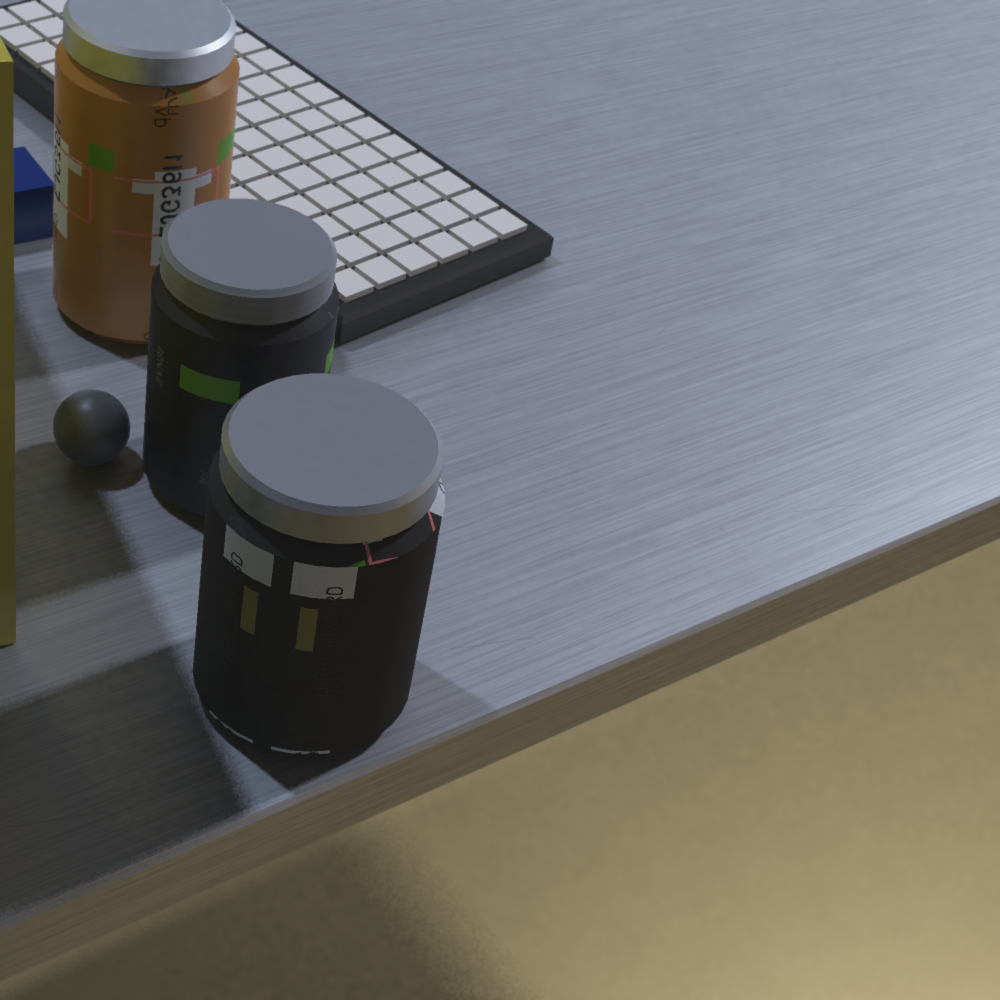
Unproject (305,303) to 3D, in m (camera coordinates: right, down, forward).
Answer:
(-0.067, -0.068, 0.652)

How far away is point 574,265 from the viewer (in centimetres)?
88.2

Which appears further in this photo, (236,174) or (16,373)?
(236,174)

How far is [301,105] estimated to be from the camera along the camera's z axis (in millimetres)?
921

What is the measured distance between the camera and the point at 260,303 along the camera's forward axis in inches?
25.28

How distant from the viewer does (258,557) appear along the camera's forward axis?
0.570m

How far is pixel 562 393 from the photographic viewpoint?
2.639 ft

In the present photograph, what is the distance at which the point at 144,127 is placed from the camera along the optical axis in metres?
0.711

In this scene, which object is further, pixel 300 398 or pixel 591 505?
pixel 591 505

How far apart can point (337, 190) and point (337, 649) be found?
0.336m

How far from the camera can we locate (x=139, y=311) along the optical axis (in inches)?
30.12

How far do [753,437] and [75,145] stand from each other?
0.302m

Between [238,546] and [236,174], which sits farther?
[236,174]

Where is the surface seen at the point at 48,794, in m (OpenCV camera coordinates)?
(-0.143, 0.093, 0.598)

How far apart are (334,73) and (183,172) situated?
0.905 ft

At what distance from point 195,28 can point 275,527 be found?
24.5cm

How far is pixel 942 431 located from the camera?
2.718ft
